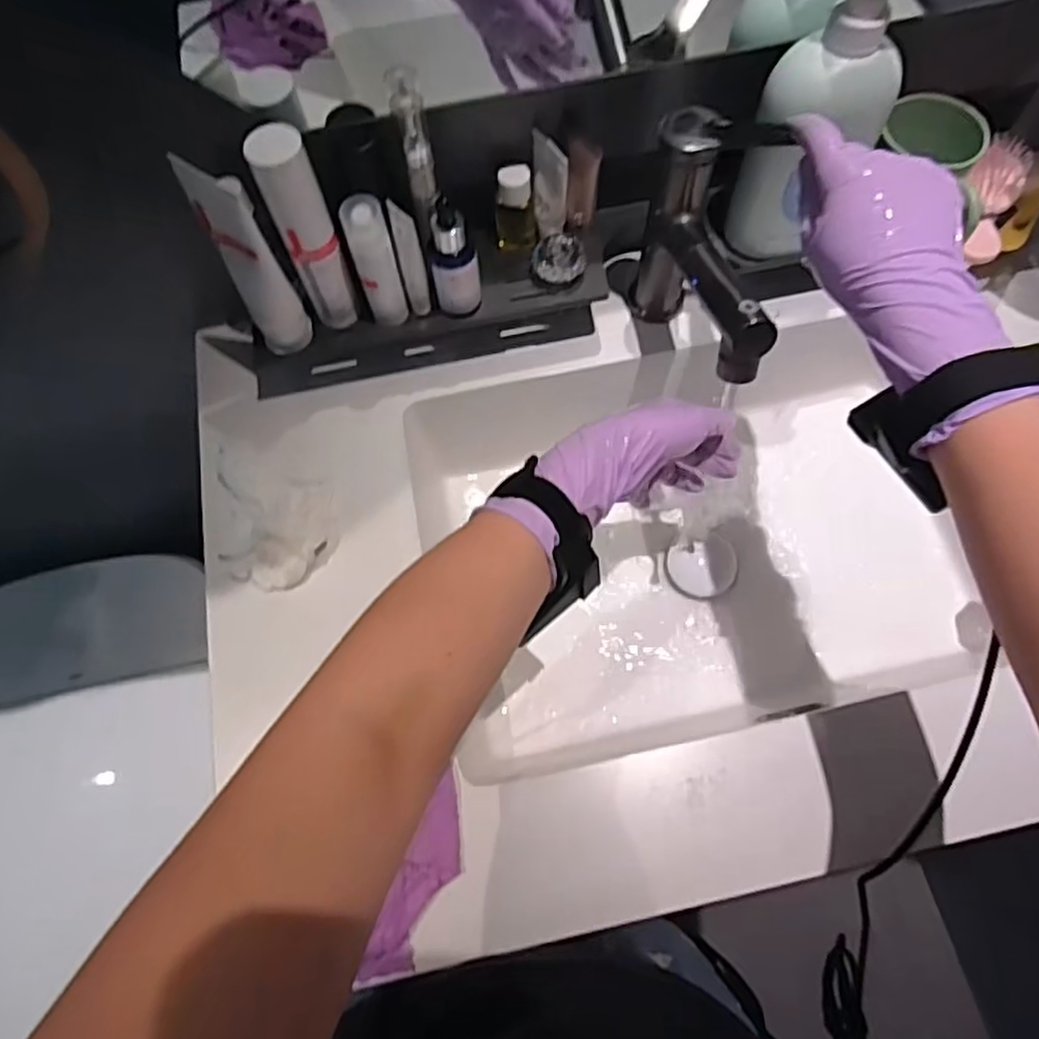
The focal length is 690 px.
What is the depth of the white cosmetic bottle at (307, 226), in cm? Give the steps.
Edge pixels: (265, 123), (341, 330)
Real span ≈ 16.2 cm
Apparent span = √((341 − 265)² + (330 − 123)²) = 221 px
Depth = focal length × real span ÷ apparent span = 690 × 16.2 ÷ 221 = 50.6 cm
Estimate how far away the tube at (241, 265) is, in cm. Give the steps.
Edge pixels: (179, 156), (284, 355)
Real span ≈ 16.5 cm
Apparent span = √((284 − 179)² + (355 − 156)²) = 225 px
Depth = focal length × real span ÷ apparent span = 690 × 16.5 ÷ 225 = 50.6 cm
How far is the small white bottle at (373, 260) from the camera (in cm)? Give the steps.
Edge pixels: (355, 194), (393, 326)
Real span ≈ 10.5 cm
Apparent span = √((393 − 355)² + (326 − 194)²) = 137 px
Depth = focal length × real span ÷ apparent span = 690 × 10.5 ÷ 137 = 52.9 cm
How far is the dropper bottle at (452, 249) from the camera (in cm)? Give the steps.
Edge pixels: (443, 196), (463, 316)
Real span ≈ 9.4 cm
Apparent span = √((463 − 443)² + (316 − 196)²) = 122 px
Depth = focal length × real span ÷ apparent span = 690 × 9.4 ÷ 122 = 53.2 cm
